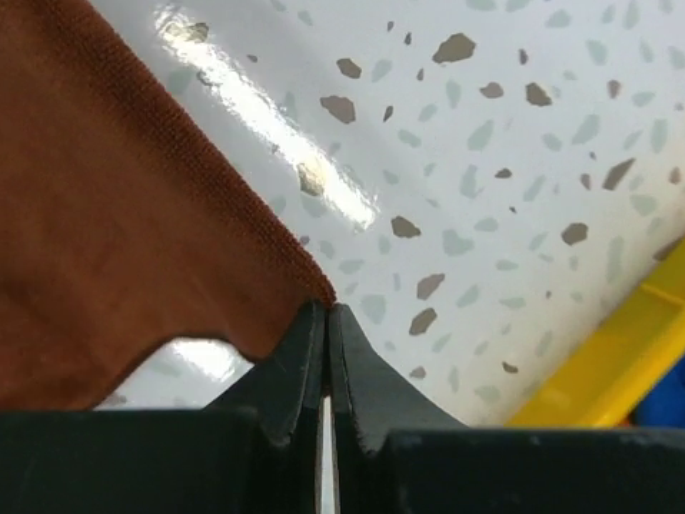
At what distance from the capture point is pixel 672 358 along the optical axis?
1.050 ft

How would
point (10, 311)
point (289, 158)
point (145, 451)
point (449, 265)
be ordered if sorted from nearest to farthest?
point (145, 451)
point (10, 311)
point (289, 158)
point (449, 265)

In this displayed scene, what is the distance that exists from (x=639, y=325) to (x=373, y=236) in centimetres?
17.8

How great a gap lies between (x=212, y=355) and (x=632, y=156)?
283 mm

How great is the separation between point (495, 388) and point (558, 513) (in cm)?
36.1

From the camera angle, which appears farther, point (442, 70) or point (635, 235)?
point (635, 235)

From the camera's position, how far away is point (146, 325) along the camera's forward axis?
0.847 feet

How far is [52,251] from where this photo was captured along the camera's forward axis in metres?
0.242

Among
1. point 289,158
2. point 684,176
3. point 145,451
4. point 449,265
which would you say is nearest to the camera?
point 145,451

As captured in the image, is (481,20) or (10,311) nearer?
(10,311)

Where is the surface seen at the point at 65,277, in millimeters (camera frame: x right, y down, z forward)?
(-123, 9, 246)

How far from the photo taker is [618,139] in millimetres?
346

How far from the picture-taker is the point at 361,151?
30.2 centimetres

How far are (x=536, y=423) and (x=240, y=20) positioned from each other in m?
0.296

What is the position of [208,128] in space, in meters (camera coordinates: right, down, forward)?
(-0.067, -0.064, 0.276)

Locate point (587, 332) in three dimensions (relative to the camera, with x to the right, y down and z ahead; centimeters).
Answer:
(16.5, 5.1, 38.1)

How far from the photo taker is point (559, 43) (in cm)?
31.6

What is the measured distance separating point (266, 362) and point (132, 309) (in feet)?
0.569

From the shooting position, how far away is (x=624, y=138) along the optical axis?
0.346 metres

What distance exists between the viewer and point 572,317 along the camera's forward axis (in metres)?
0.374

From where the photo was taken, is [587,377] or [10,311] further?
[587,377]

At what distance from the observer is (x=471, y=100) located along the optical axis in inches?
12.25
